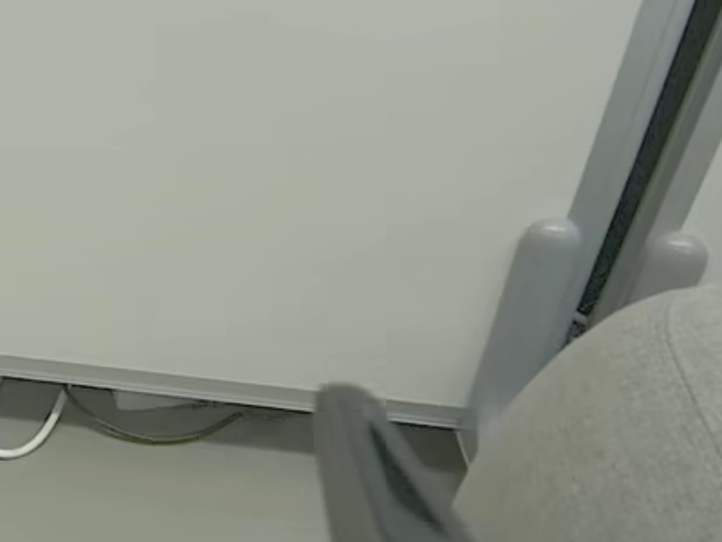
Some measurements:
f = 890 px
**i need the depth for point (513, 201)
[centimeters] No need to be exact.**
The z-distance from the camera to point (513, 201) is 63 cm.

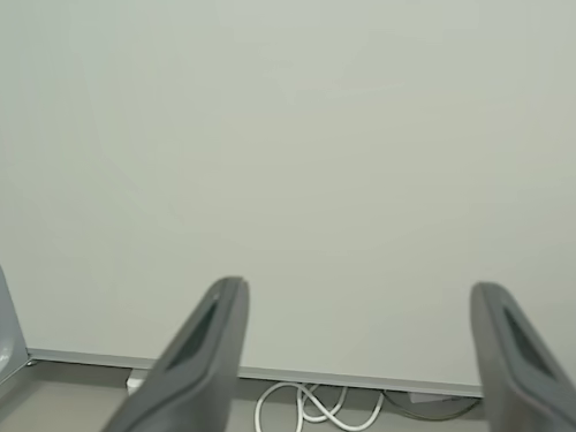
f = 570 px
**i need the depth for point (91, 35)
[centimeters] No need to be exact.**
The z-distance from the camera to point (91, 35) is 77 cm.

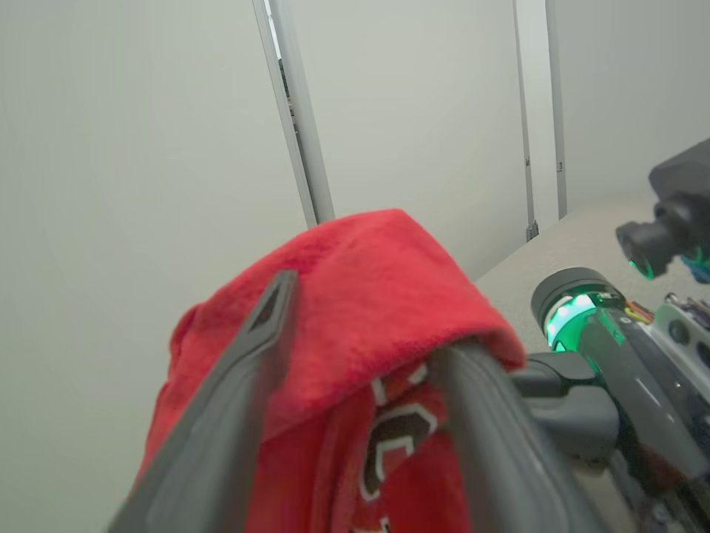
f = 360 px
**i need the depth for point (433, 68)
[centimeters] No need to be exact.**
The z-distance from the camera to point (433, 68) is 96 cm.

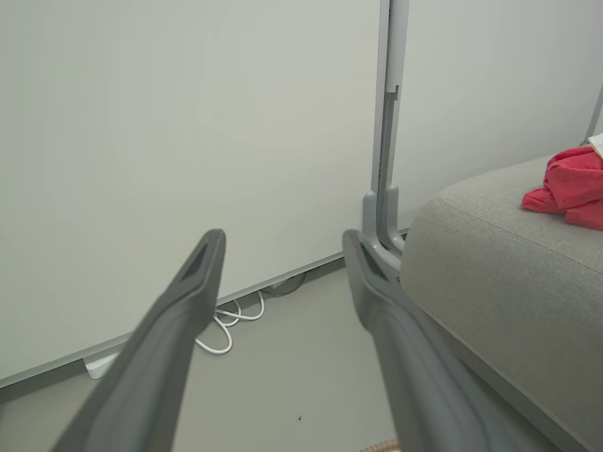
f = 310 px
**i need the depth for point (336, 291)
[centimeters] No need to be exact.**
The z-distance from the camera to point (336, 291) is 86 cm.

